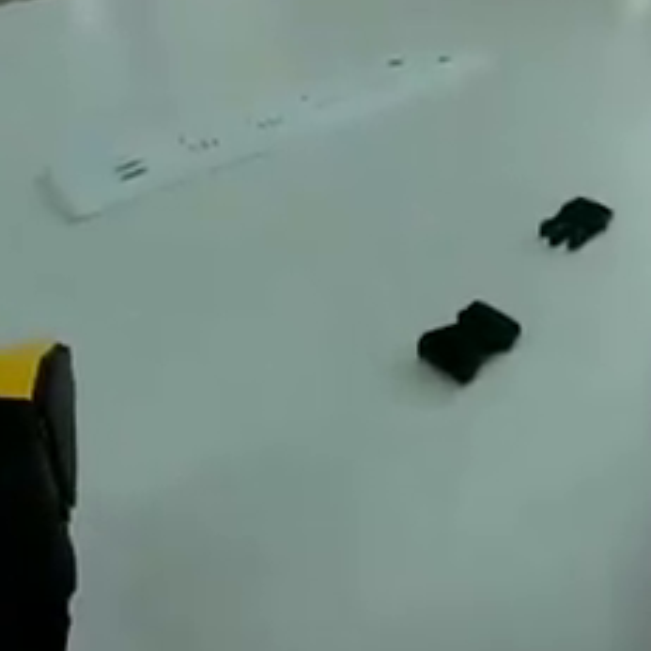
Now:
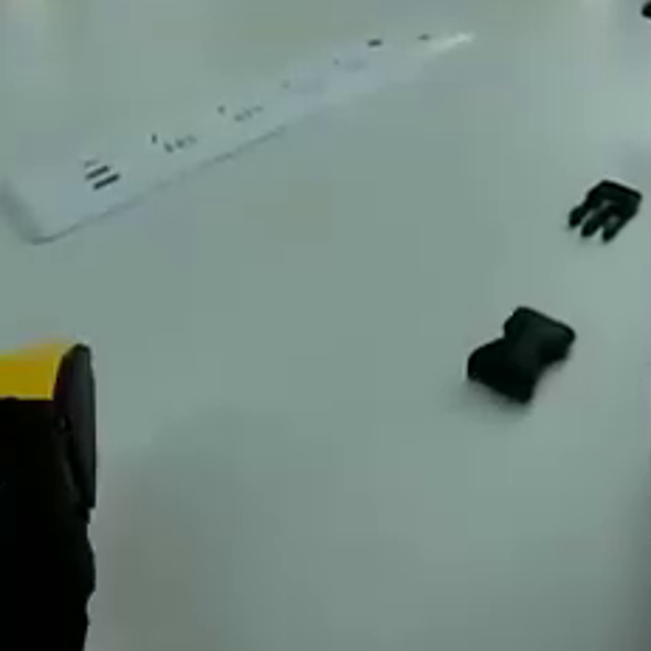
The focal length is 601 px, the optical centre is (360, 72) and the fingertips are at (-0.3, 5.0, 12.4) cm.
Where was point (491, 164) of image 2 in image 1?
[490, 177]
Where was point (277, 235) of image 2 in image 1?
[283, 228]
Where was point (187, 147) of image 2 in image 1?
[211, 149]
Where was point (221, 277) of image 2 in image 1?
[228, 260]
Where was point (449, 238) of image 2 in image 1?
[436, 240]
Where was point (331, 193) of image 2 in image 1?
[338, 194]
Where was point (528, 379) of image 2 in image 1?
[476, 363]
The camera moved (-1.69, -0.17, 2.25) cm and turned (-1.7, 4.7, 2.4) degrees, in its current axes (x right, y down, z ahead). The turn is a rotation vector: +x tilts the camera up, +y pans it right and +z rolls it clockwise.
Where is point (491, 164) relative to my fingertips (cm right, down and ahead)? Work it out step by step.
Match in image 1: (490, 177)
Lens distortion: small
With the camera's turn undone = (490, 177) rotated by (1.7, -4.7, -2.4) degrees = (443, 153)
Disparity in x = 443 - 491 = -48 px
Pixels from centre = 443 - 360 = 83 px
Depth = (focal length * move right - pixels from centre * move ahead) / disparity = (601 * (-1.69) - 83 * 2.25) / (-48) = (-1015.69 - 186.75) / (-48) = -1202.44 / (-48) = 25.1 cm
Right of the camera: about 5.7 cm
Down from the camera: about 4.0 cm
Offset = (right, down, depth) - fingertips = (5.7, 4.0, 25.1) - (-0.3, 5.0, 12.4) = (6.0, -1.0, 12.7) cm
Is that point where the fingertips would close? no
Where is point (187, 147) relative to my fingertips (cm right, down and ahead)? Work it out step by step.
Match in image 1: (211, 149)
Lens distortion: too large to triangulate
Depth by eye: about 27.9 cm
Right of the camera: about -8.3 cm
Down from the camera: about 3.6 cm
Offset = (right, down, depth) - fingertips = (-8.3, 3.6, 27.9) - (-0.3, 5.0, 12.4) = (-8.0, -1.4, 15.5) cm
Is that point where the fingertips would close? no
